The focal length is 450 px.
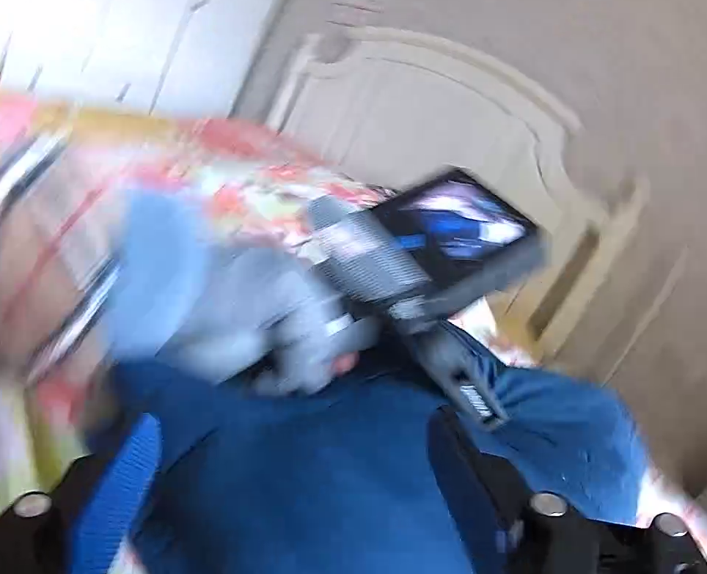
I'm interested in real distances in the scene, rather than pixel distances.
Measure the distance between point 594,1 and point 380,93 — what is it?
31.79 inches

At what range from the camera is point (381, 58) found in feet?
4.765

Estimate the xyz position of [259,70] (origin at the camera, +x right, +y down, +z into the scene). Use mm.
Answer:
(-406, -998, 1882)

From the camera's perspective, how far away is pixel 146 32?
1485 millimetres

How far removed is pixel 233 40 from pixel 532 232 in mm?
1968

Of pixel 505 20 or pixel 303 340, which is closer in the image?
pixel 303 340

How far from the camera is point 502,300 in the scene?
121.9 centimetres

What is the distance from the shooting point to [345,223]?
0.229 m

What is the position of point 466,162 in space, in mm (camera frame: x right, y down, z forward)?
(342, -368, 1287)

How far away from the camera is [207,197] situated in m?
0.431

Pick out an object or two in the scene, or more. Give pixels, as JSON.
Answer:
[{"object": "jacket", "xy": [331, 531]}]

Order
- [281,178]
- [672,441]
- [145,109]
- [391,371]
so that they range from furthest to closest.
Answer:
[145,109] > [672,441] > [281,178] > [391,371]

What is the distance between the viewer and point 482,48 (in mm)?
1262

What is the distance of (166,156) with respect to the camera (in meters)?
0.493

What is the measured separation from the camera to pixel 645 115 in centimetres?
97.6

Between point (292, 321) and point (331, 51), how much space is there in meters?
1.703

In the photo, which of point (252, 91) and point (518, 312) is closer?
point (518, 312)

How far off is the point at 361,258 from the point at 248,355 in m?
0.071
